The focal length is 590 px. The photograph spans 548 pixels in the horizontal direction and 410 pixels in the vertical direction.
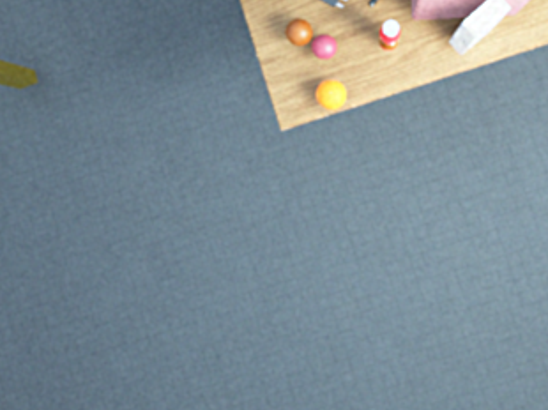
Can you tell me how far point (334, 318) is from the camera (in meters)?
1.995

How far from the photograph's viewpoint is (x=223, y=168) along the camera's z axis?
79.43 inches

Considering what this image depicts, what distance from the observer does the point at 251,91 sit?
198.5cm

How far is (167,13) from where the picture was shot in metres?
2.012

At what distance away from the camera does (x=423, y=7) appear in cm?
117.2

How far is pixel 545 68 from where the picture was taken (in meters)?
1.836

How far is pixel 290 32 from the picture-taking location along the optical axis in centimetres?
126.2

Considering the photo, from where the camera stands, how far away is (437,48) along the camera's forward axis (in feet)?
4.170
